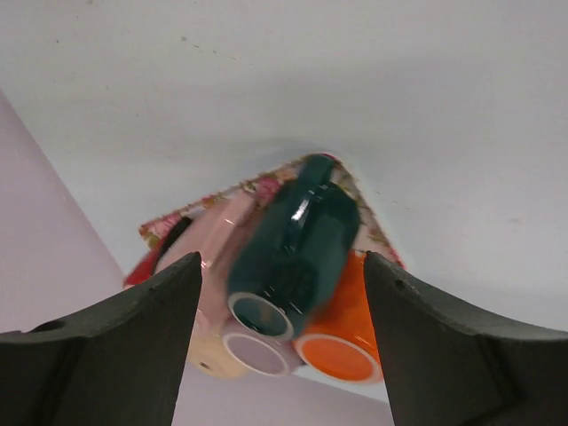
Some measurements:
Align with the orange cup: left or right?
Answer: right
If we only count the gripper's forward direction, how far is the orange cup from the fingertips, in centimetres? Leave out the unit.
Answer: 1.1
